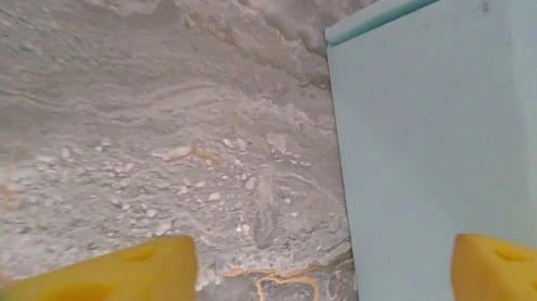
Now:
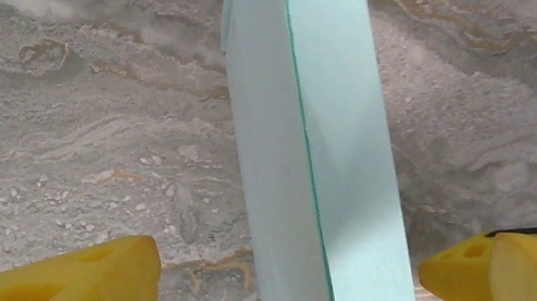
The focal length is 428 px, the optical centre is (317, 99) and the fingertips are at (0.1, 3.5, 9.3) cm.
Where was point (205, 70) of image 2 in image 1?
[309, 52]
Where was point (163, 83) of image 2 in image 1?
[263, 57]
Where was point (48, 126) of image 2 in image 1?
[123, 79]
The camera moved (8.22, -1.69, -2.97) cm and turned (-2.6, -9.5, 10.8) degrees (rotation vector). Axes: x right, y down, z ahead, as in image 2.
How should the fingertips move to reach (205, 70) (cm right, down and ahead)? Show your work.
Match in image 1: (309, 52)
Lens distortion: small
With the camera's turn undone = (309, 52) rotated by (2.6, 9.5, -10.8) degrees = (369, 27)
Shift in x = 369 - 205 = 164 px
Pixels from centre = 369 - 317 = 52 px
Depth = (focal length * move right - pixels from centre * move ahead) / shift = (428 * 8.22 - 52 * (-2.97)) / 164 = (3518.16 - (-154.44)) / 164 = 3672.6 / 164 = 22.4 cm
Right of the camera = (x - centre x) * depth / focal length = (205 - 317) * 22.4 / 428 = -5.9 cm
Down from the camera = (y - centre y) * depth / focal length = (70 - 99) * 22.4 / 428 = -1.5 cm
From the fingertips = (right, down, depth) - fingertips = (-5.9, -1.5, 22.4) - (0.1, 3.5, 9.3) = (-6.0, -5.0, 13.1) cm
Between the fingers? no
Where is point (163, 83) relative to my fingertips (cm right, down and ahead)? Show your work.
Match in image 1: (263, 57)
Lens distortion: small
With the camera's turn undone = (263, 57) rotated by (2.6, 9.5, -10.8) degrees = (325, 42)
Shift in x = 325 - 163 = 162 px
Pixels from centre = 325 - 317 = 8 px
Depth = (focal length * move right - pixels from centre * move ahead) / shift = (428 * 8.22 - 8 * (-2.97)) / 162 = (3518.16 - (-23.76)) / 162 = 3541.92 / 162 = 21.9 cm
Right of the camera = (x - centre x) * depth / focal length = (163 - 317) * 21.9 / 428 = -7.9 cm
Down from the camera = (y - centre y) * depth / focal length = (83 - 99) * 21.9 / 428 = -0.8 cm
From the fingertips = (right, down, depth) - fingertips = (-7.9, -0.8, 21.9) - (0.1, 3.5, 9.3) = (-8.0, -4.3, 12.6) cm
Between the fingers? no
